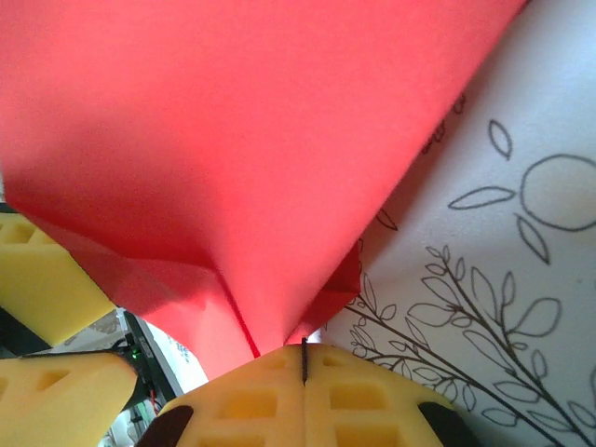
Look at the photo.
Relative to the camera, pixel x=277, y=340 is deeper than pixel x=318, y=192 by 3.6 centimeters.
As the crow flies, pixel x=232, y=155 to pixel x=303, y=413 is 4.9 centimeters.
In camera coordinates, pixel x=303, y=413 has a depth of 6.1 centimeters.
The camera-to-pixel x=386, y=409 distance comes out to 6.4 centimeters.
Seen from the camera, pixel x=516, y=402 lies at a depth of 5.3 centimeters.
